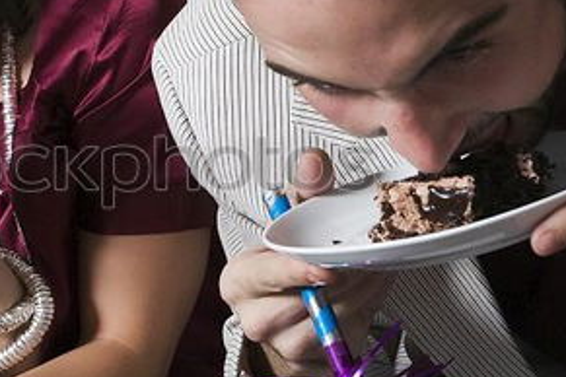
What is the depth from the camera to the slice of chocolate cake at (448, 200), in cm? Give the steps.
Edges: (373, 224), (552, 169)
Actual size across the view ≈ 13.8 cm
Size in pixels = √((552 − 373)² + (224 − 169)²) = 187 px
Focal length ≈ 1770 px
Distance from the camera = focal length × actual size / size in pixels = 1770 × 13.8 / 187 = 130.6 cm
